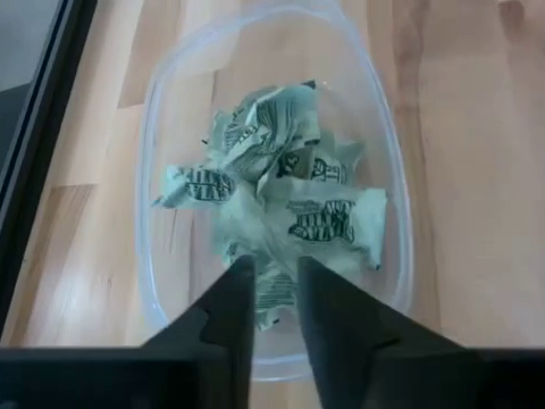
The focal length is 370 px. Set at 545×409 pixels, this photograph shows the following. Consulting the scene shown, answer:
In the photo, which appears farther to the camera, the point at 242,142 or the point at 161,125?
the point at 161,125

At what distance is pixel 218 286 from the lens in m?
0.08

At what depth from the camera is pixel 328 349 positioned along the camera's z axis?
0.08m

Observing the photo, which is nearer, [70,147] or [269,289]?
[269,289]

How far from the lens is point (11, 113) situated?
5.883 feet

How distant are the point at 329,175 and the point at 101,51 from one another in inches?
8.71

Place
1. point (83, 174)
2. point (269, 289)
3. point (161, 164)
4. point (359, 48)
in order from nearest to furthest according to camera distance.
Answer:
1. point (269, 289)
2. point (359, 48)
3. point (161, 164)
4. point (83, 174)

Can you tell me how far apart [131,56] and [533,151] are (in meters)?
0.24

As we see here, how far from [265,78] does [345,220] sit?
0.10m

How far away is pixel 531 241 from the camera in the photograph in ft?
0.45

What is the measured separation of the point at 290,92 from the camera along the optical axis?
145mm

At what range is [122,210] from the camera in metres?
0.21

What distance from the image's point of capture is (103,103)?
0.25m

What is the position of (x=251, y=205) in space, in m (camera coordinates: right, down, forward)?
(-0.008, 0.000, 0.137)

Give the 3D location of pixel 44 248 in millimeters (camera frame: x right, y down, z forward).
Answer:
(-146, 28, 222)

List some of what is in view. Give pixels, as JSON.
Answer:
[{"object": "shallow clear plastic container", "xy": [166, 149]}]

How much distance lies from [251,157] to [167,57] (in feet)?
0.47

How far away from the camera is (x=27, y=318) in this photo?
208 mm
